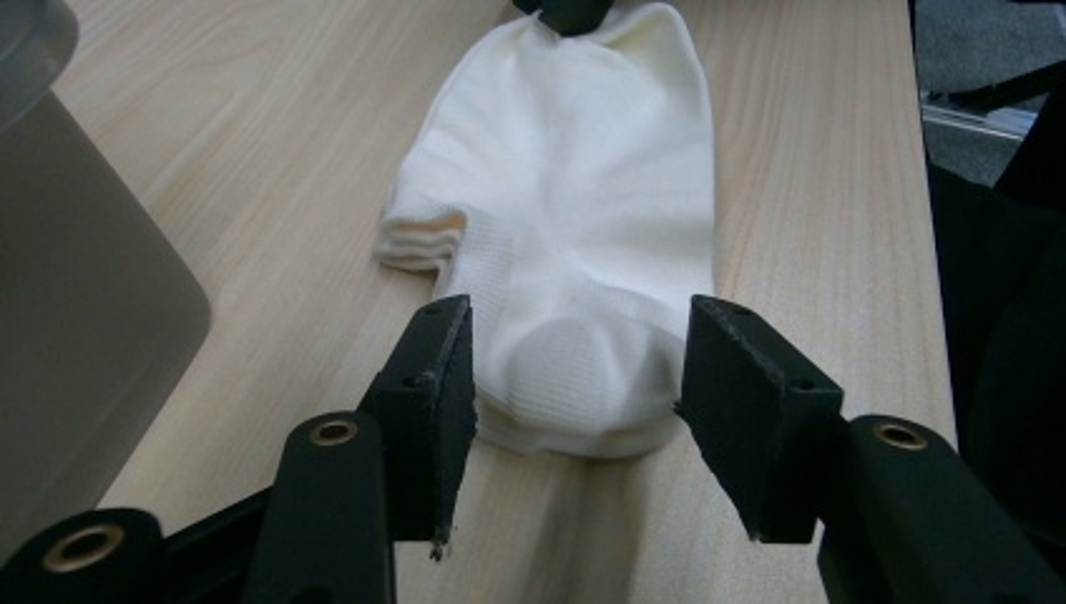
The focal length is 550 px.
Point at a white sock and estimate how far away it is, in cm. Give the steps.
Location: (579, 215)
Opposite edges: (380, 230), (712, 230)
Apparent span = 712 − 380 = 332 px
Real span ≈ 9.0 cm
Distance = focal length × real span / apparent span = 550 × 9.0 / 332 = 14.9 cm
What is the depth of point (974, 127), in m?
1.144
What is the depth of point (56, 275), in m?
0.092
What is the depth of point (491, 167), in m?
0.153
